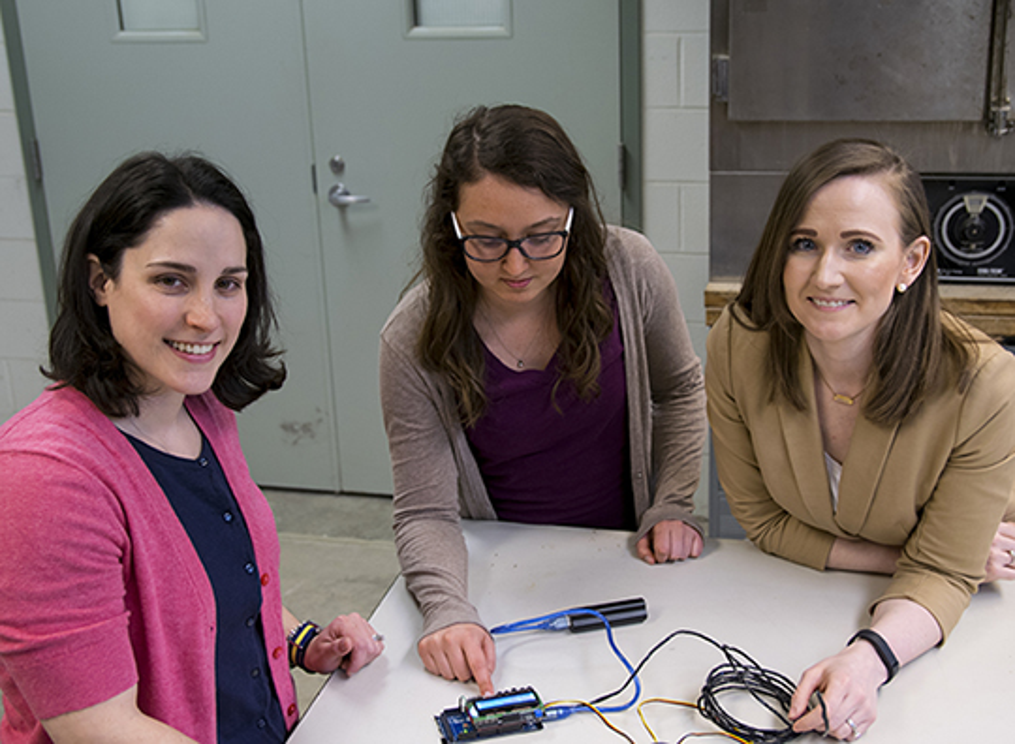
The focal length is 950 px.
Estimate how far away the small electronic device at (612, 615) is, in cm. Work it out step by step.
Edge pixels: (568, 622), (646, 609)
True size ~ 10.7 cm
Size in the image = sqrt((646 - 568)**2 + (622 - 609)**2) = 79 px
Depth = focal length * true size / size in the image = 950 * 10.7 / 79 = 128.7 cm
